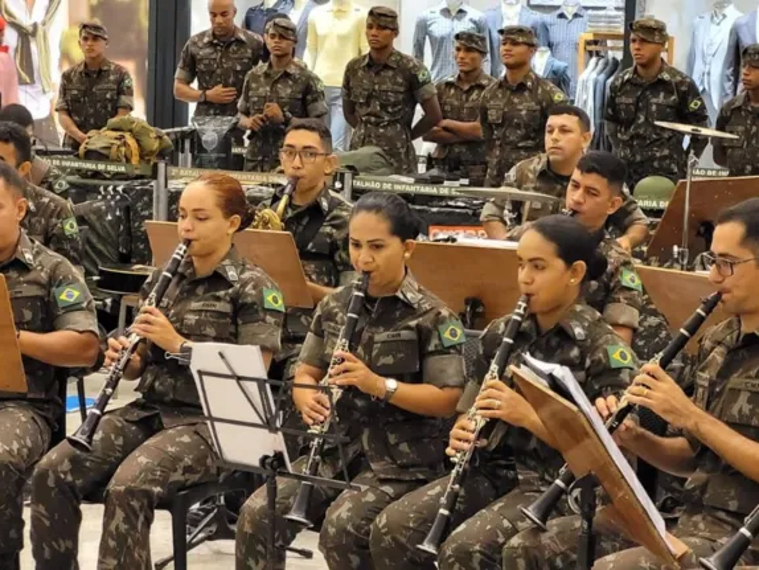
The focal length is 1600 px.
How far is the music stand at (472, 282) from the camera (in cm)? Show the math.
Opposite edges: (409, 268), (518, 268)
True span ≈ 36.6 cm
Span in pixels = 518 - 409 = 109 px
Distance = focal length × true span / span in pixels = 1600 × 36.6 / 109 = 537.2 cm
